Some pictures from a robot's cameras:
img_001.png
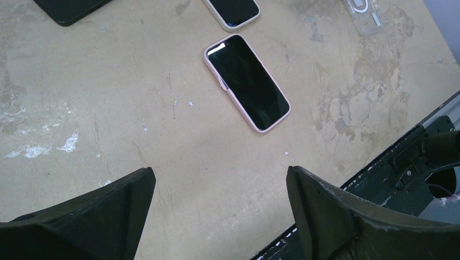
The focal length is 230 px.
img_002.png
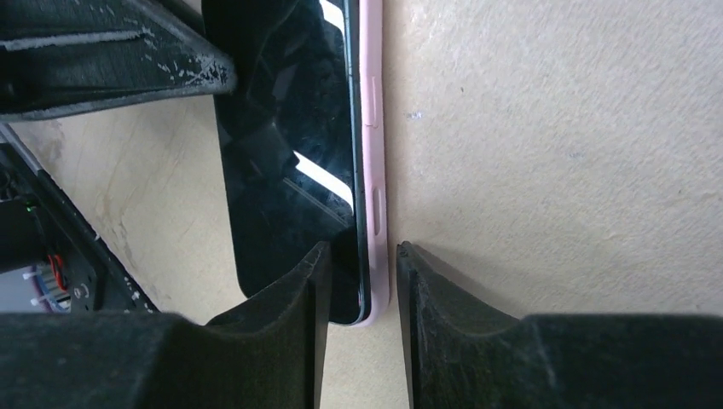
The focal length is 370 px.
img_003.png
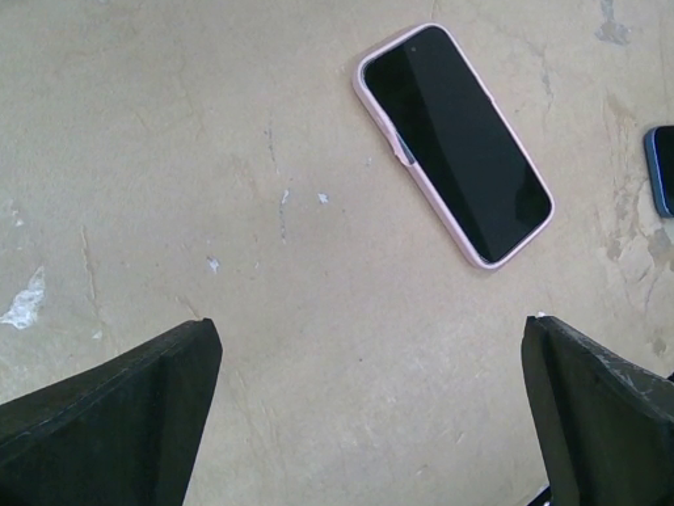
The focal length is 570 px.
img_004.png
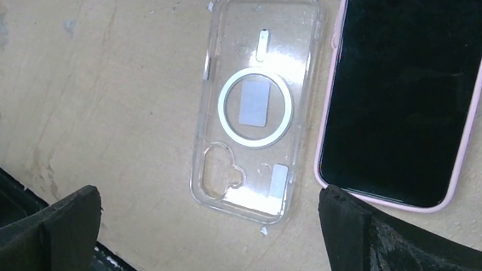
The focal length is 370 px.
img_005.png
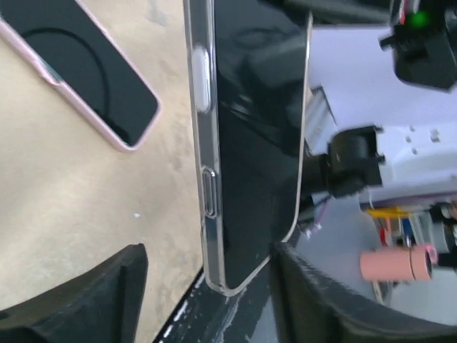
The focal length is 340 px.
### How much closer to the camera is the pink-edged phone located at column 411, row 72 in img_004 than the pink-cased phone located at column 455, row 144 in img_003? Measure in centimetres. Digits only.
15.4

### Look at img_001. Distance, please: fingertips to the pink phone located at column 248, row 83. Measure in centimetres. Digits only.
22.9

